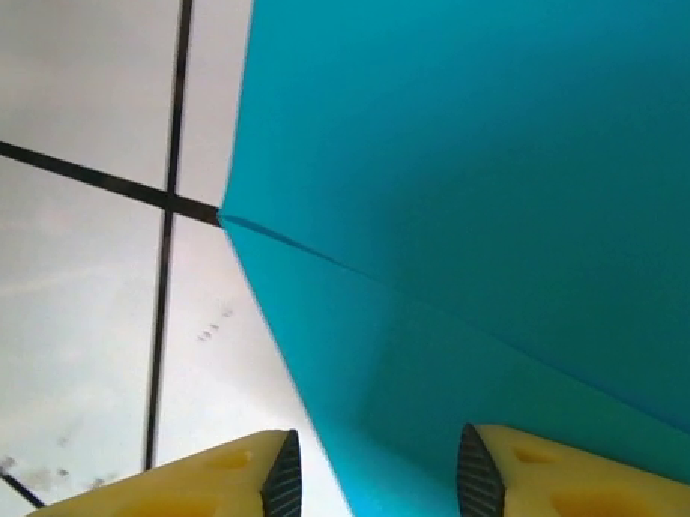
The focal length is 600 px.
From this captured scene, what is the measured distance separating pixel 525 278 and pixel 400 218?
0.02 m

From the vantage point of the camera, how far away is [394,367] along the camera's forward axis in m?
0.10

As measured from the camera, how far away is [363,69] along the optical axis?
0.10 metres

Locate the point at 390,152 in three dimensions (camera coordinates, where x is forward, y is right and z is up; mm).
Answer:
(96, 7, 17)

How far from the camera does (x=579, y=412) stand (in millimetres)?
83

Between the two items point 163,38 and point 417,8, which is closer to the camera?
point 417,8

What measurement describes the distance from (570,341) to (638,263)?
1.4 cm

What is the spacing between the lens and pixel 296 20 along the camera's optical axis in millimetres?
104

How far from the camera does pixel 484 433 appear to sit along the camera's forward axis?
8.5 cm

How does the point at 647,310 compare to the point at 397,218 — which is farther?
the point at 397,218

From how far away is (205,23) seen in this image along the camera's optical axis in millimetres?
117

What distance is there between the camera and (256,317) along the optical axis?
0.12 meters

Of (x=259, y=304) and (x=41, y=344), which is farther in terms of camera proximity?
(x=41, y=344)

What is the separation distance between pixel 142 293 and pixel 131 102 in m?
0.04

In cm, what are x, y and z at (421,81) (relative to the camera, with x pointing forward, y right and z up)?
(9.1, 1.2, 2.7)

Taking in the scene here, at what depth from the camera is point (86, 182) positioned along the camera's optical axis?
14.6 cm

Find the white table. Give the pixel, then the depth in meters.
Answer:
(54, 308), 0.161 meters
